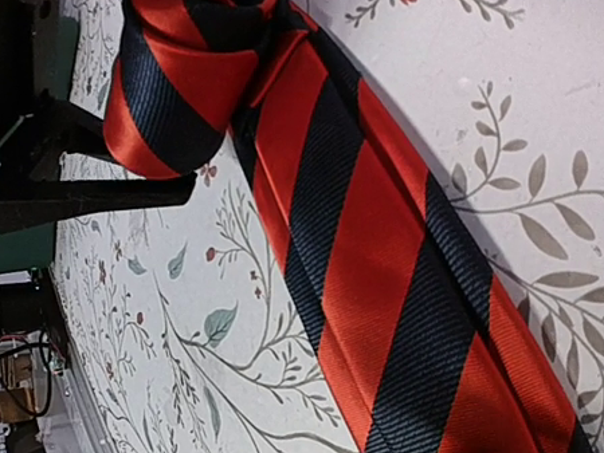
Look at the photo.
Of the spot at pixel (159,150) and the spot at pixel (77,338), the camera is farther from the spot at pixel (77,338).
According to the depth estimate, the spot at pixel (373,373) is 10.8cm from the camera.
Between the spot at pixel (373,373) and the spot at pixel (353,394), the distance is 1.4cm.
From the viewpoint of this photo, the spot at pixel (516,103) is 9.0cm away.
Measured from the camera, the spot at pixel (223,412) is 18.6cm away.
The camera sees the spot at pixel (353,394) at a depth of 11.8cm.
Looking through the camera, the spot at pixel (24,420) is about 81.5cm away.
